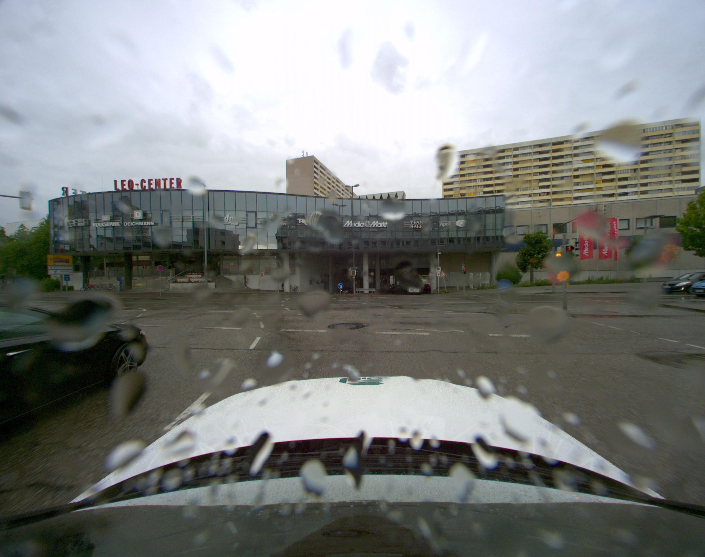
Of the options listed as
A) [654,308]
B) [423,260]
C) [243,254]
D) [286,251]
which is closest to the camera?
[654,308]

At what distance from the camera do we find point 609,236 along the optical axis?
31.6 m

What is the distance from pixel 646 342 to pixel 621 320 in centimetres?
359

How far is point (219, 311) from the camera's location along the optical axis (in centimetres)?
1408

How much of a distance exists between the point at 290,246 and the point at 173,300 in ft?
44.9

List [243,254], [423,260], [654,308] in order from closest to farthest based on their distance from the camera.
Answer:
1. [654,308]
2. [243,254]
3. [423,260]

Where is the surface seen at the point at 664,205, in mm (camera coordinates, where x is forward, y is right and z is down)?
(35136, 40897, -9399)

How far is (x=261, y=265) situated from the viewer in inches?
1458

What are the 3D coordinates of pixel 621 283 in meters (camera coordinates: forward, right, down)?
(27.31, 27.36, 0.64)

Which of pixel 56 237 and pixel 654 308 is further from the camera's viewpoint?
pixel 56 237

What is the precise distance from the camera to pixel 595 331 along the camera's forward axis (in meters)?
6.92

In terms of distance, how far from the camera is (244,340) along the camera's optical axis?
22.3 ft

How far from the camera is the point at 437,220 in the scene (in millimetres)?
35907

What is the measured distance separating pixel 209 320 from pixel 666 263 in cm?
5327

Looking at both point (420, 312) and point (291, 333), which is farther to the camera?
point (420, 312)

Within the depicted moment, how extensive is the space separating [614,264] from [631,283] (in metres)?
13.0

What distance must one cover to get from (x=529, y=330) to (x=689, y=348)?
2741mm

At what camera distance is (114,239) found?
41.6 meters

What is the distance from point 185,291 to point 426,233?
30.8 metres

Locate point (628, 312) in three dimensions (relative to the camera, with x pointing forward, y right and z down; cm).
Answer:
(993, 1020, 133)

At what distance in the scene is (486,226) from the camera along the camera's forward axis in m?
35.1

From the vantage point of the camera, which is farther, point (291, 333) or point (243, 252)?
point (243, 252)

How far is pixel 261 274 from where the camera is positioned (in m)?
33.4
